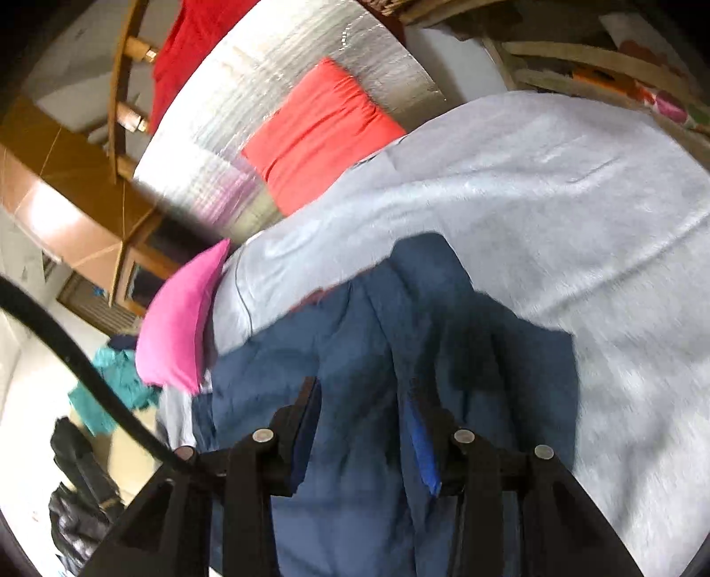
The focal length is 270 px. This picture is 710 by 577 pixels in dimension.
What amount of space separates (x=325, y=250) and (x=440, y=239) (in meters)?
0.267

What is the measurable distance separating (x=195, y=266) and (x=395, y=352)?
0.618m

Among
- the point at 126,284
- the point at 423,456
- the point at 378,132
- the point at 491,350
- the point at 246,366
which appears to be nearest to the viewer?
the point at 423,456

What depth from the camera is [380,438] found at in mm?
153

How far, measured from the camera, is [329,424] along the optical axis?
0.584 ft

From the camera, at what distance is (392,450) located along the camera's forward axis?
5.63 inches

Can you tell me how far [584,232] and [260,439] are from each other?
254mm

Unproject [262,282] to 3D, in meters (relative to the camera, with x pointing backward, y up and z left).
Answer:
(-0.550, 0.062, 0.206)

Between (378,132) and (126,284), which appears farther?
(126,284)

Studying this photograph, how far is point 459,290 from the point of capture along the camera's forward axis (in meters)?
0.172

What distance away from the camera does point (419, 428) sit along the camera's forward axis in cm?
8.7

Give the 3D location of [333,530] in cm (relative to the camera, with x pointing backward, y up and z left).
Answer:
(-12.7, -13.5, 1.6)

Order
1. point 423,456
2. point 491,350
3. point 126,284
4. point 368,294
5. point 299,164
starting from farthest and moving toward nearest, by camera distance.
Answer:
point 126,284 > point 299,164 > point 368,294 > point 491,350 > point 423,456

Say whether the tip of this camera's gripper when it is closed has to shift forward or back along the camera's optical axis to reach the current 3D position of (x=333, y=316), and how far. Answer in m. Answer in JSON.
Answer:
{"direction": "forward", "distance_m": 0.095}

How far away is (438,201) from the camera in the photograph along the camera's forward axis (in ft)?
0.969

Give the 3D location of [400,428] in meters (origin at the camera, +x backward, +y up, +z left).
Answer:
(-0.148, -0.068, -0.024)

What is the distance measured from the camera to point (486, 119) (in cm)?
32.0

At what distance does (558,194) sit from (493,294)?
12.5cm

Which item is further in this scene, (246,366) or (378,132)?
(378,132)

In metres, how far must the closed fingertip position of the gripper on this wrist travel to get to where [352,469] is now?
0.065

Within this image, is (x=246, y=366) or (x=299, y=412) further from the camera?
(x=246, y=366)

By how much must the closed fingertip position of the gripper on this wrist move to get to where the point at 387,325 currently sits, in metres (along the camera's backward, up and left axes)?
(-0.064, 0.027, -0.019)

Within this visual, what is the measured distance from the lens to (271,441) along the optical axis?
7.5 cm

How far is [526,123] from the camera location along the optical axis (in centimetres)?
25.4

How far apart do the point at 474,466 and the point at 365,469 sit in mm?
102

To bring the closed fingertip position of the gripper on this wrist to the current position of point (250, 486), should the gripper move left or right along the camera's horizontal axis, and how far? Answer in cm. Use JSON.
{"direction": "left", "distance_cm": 2.9}

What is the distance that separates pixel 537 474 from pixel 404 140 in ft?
1.889
